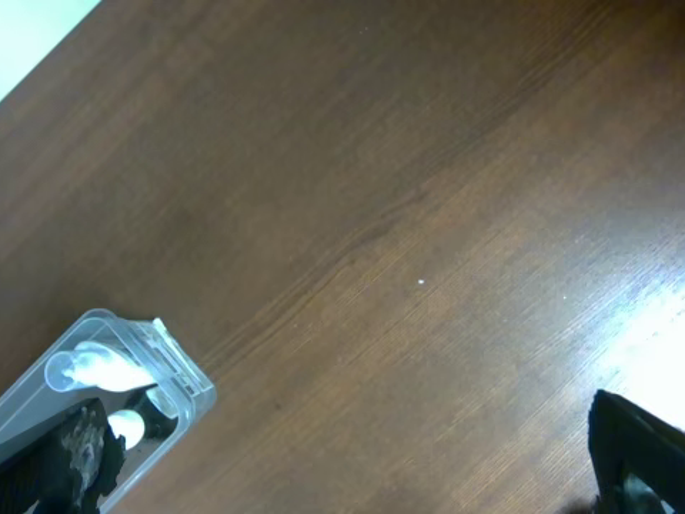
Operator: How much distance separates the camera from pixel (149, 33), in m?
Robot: approx. 0.517 metres
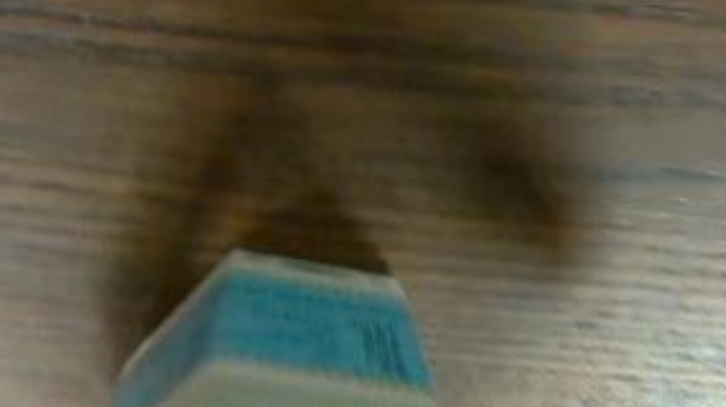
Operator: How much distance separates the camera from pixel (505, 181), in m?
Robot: approx. 0.110 metres
